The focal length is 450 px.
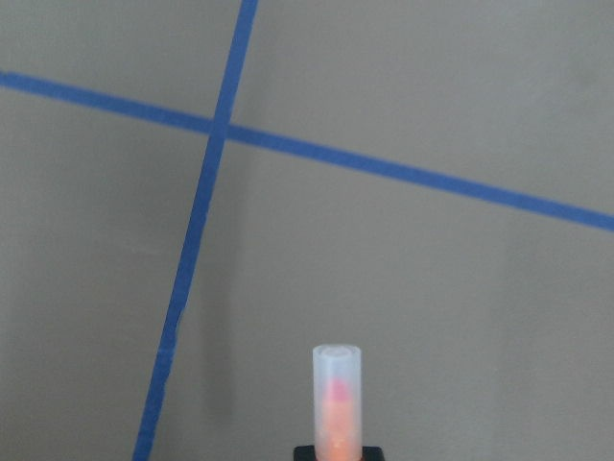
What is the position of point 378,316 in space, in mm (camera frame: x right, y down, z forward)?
(45, 53, 279)

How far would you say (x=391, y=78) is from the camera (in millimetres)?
285

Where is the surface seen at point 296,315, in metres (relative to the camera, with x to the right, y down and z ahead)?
(-0.006, 0.052, 0.277)

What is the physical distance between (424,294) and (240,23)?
206 millimetres

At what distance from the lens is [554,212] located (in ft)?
0.944

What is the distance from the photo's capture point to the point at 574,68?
0.292 m

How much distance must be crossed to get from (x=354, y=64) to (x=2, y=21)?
220mm

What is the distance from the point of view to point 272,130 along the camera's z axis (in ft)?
0.917

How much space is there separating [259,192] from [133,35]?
0.125 meters

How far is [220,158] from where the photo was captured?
277mm

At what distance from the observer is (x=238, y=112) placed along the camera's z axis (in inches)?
10.97

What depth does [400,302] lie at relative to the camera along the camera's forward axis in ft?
0.920

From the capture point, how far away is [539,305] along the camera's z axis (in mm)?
285

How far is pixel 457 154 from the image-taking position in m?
0.286

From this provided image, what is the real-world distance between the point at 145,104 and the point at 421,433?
267 mm

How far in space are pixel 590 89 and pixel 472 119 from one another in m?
0.083

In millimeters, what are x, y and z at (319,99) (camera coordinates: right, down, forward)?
(8, -84, 282)

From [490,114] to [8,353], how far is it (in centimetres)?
33.4
